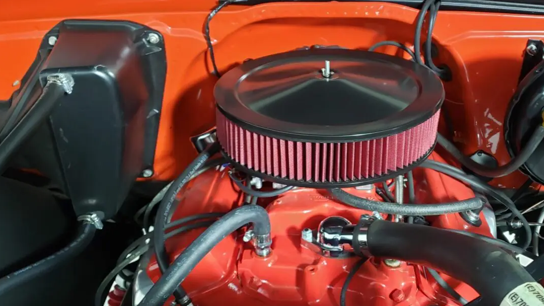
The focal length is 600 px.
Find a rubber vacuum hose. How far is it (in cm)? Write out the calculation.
Pixel: (406, 207)
Opposite edges: (332, 194), (479, 209)
Span in the image = √((479 − 332)² + (209 − 194)²) = 148 px
Actual span ≈ 23.8 cm
Depth = focal length × actual span / span in the image = 600 × 23.8 / 148 = 96.5 cm
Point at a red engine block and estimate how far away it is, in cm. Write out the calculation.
Pixel: (303, 265)
Opposite edges: (151, 262), (487, 233)
Span in the image = √((487 − 151)² + (262 − 233)²) = 337 px
Actual span ≈ 55.2 cm
Depth = focal length × actual span / span in the image = 600 × 55.2 / 337 = 98.3 cm
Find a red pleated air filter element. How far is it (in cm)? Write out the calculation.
Pixel: (328, 116)
Opposite edges: (219, 118), (438, 113)
Span in the image = √((438 − 219)² + (118 − 113)²) = 219 px
Actual span ≈ 34.1 cm
Depth = focal length × actual span / span in the image = 600 × 34.1 / 219 = 93.4 cm
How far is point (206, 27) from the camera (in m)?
1.15
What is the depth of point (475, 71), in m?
1.17
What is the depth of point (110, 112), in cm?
100.7
